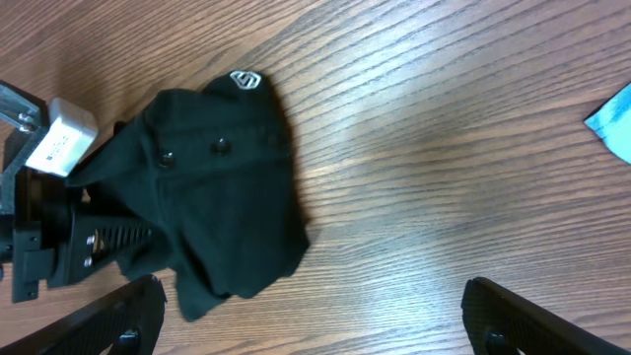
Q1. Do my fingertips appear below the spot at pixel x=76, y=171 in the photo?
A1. Yes.

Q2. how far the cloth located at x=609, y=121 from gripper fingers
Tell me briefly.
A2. Close to 9.2 in.

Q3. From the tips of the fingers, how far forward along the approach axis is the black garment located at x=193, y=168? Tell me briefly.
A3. 6.2 in from the fingertips.

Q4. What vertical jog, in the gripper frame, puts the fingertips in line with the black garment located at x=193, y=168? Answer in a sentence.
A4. Move the gripper 1.1 in down.

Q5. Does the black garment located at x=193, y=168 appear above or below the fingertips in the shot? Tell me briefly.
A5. The black garment located at x=193, y=168 appears above the fingertips in the shot.

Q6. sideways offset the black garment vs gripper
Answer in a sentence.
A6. It comes to 3.7 in to the left.

